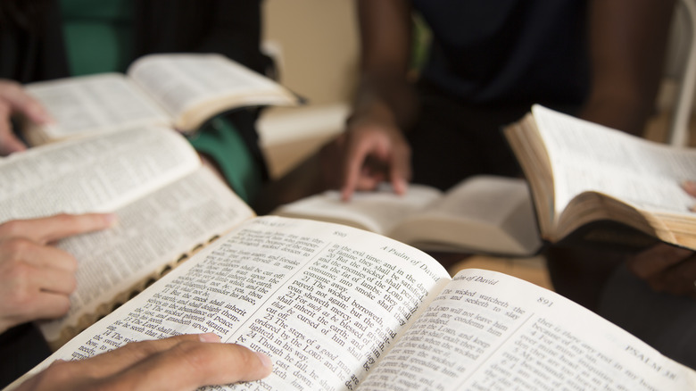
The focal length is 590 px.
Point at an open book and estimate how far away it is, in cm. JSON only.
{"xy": [153, 96], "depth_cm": 59.7}
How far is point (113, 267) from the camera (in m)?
0.389
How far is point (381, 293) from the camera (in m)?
0.327
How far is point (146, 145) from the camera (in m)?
0.480
